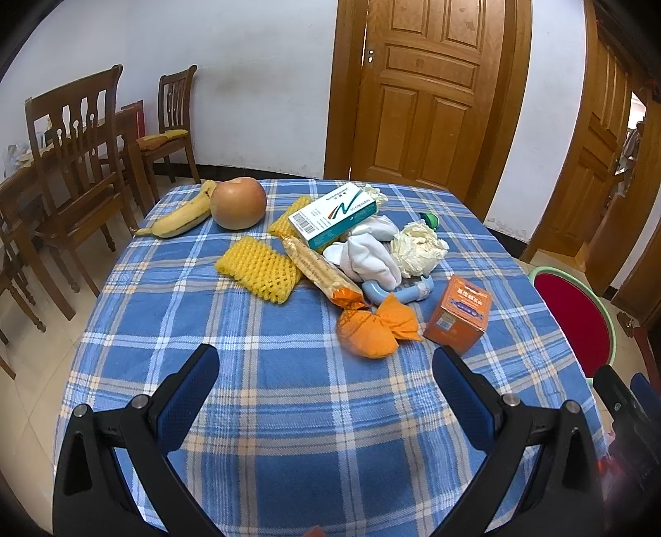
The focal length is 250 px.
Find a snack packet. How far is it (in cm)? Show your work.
Location: (320, 271)
Edges: (313, 283), (332, 264)
Size in the image = sqrt((332 - 313)**2 + (283 - 264)**2) = 27 px
Actual size ~ 2.2 cm
Depth = focal length * actual size / size in the image = 250 * 2.2 / 27 = 20.4 cm
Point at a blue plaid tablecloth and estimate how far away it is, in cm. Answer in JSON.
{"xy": [289, 397], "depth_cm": 16.6}
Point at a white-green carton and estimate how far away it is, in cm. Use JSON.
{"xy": [335, 217], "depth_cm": 26.4}
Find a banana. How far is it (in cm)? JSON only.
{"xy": [180, 219], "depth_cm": 27.8}
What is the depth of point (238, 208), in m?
0.274
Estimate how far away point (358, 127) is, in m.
1.381
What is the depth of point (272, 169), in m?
1.511
